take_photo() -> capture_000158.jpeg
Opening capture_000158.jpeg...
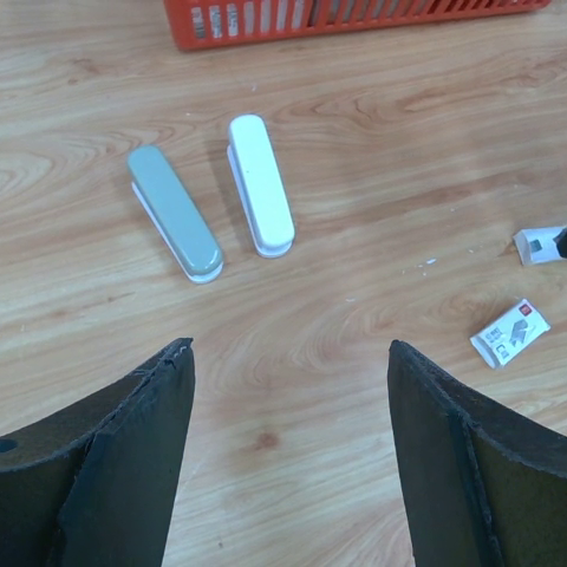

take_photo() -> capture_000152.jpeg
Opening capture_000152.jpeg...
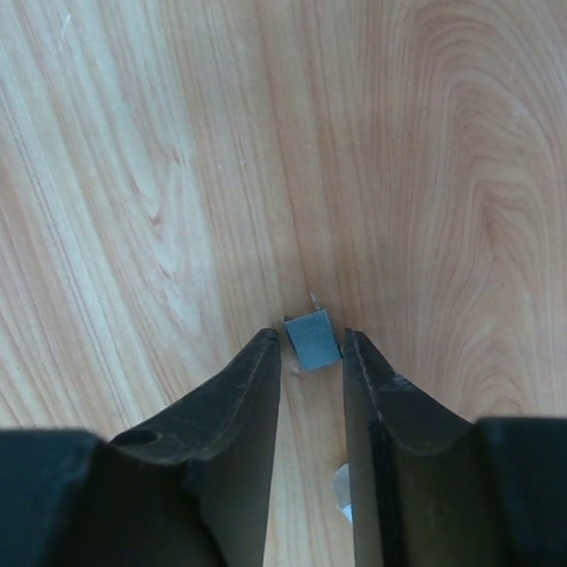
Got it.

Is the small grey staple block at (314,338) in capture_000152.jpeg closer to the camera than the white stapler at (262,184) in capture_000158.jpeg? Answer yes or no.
yes
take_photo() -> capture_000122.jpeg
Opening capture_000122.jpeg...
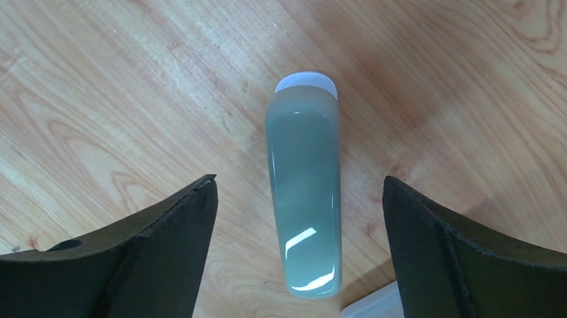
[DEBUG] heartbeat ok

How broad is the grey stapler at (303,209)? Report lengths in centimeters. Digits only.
2.7
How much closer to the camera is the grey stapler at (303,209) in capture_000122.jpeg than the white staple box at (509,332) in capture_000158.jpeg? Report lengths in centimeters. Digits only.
26.6
